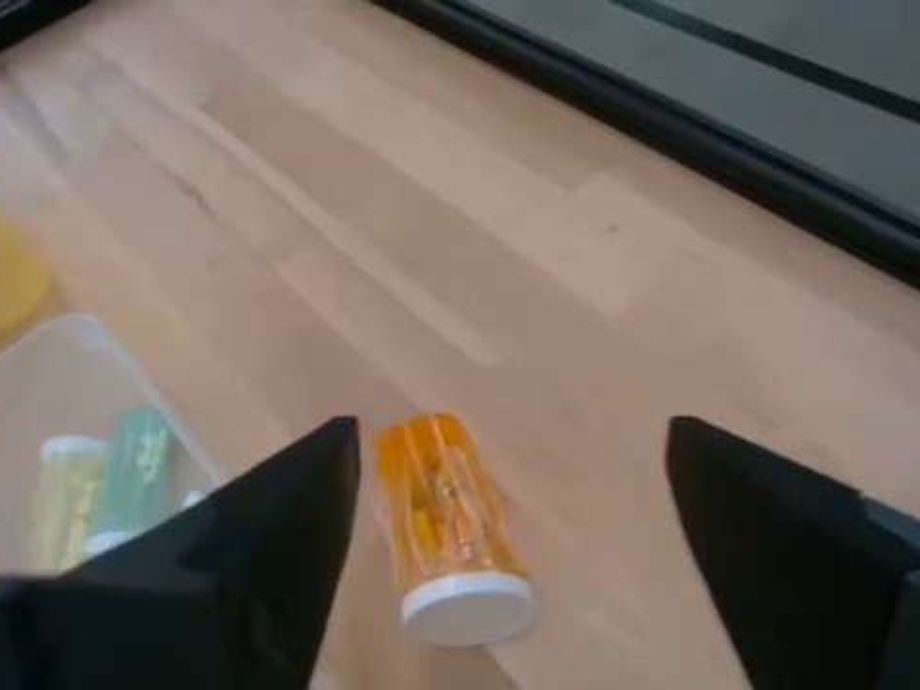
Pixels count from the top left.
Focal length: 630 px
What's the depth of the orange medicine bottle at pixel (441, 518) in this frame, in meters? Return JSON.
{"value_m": 0.214}
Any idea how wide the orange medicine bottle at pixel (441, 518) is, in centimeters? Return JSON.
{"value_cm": 3.9}
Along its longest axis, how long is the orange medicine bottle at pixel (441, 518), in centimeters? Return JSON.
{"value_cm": 8.4}
